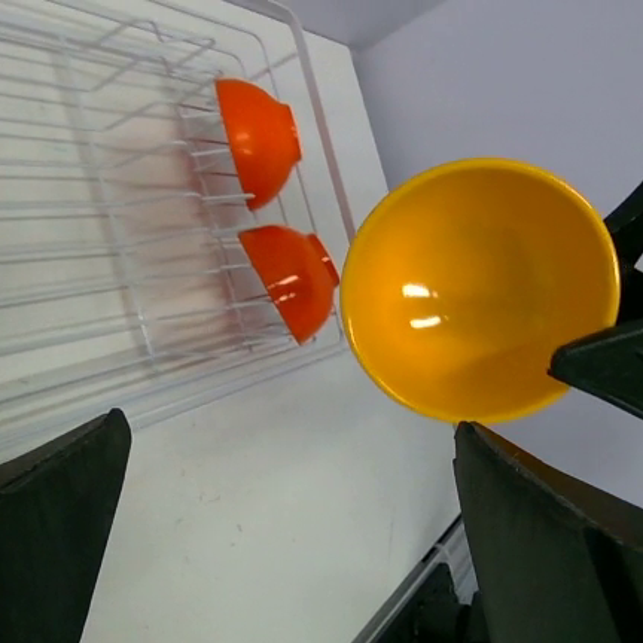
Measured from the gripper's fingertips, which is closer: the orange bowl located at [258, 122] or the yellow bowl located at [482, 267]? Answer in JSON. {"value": "yellow bowl"}
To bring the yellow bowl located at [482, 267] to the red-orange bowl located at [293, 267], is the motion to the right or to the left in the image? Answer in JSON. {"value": "left"}
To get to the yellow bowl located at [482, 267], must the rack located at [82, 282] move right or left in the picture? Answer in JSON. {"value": "right"}
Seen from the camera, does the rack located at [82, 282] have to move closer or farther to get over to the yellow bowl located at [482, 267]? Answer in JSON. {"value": "closer"}
